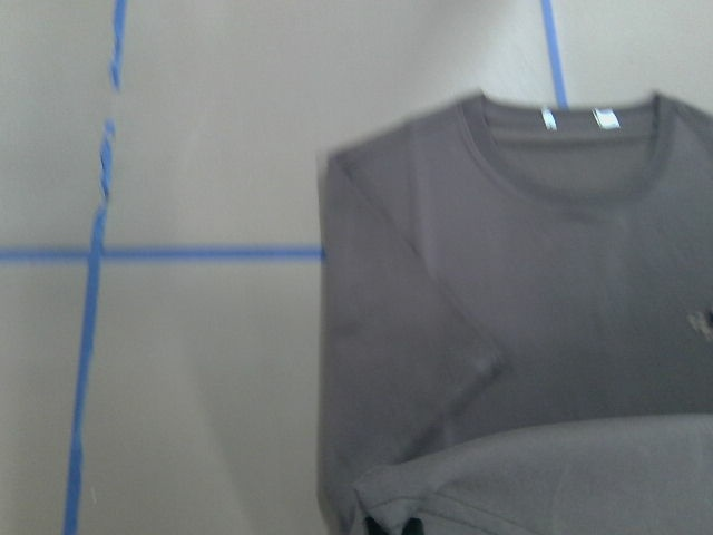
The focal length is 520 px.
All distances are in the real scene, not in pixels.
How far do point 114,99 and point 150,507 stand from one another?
0.321m

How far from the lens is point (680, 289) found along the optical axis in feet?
1.334

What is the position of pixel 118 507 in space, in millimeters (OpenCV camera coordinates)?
(-167, 166, 361)

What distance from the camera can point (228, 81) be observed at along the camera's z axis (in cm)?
44.6

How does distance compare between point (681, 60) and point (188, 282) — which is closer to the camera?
point (188, 282)

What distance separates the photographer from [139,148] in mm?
424

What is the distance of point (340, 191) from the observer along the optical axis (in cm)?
42.6

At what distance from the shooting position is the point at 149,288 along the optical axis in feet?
1.310

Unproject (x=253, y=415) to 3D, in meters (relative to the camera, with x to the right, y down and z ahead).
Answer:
(-0.077, 0.107, 0.384)

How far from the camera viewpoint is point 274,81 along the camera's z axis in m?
0.450

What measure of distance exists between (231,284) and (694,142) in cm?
41.6

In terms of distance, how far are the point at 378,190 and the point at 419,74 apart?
12.6cm

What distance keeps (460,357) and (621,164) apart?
8.82 inches

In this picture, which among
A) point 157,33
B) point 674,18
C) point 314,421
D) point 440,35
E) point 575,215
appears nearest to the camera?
point 314,421

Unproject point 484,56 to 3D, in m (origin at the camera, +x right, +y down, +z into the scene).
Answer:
(0.117, -0.197, 0.477)

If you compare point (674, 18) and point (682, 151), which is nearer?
point (682, 151)

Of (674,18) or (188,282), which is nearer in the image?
(188,282)

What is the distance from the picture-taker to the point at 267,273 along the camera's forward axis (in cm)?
41.0

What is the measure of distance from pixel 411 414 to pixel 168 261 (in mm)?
218

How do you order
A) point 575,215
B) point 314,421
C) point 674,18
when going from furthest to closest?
point 674,18 → point 575,215 → point 314,421

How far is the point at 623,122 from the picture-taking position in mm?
457

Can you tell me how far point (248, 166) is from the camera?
0.430 meters

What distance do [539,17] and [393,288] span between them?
12.27 inches
